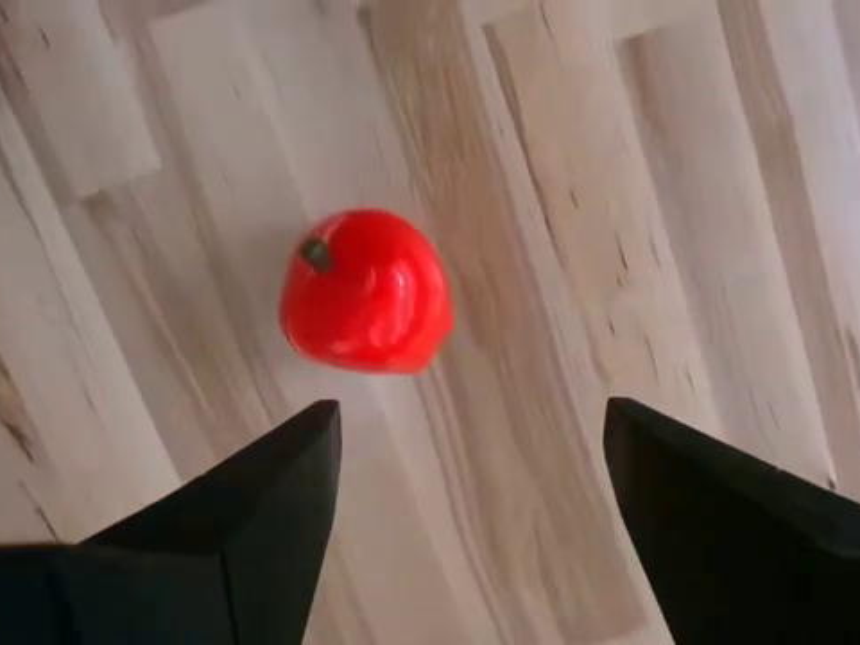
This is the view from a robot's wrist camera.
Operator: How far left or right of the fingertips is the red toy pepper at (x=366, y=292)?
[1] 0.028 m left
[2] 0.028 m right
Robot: 1
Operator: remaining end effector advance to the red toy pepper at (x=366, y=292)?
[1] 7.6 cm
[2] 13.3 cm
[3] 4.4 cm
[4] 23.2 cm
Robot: 1
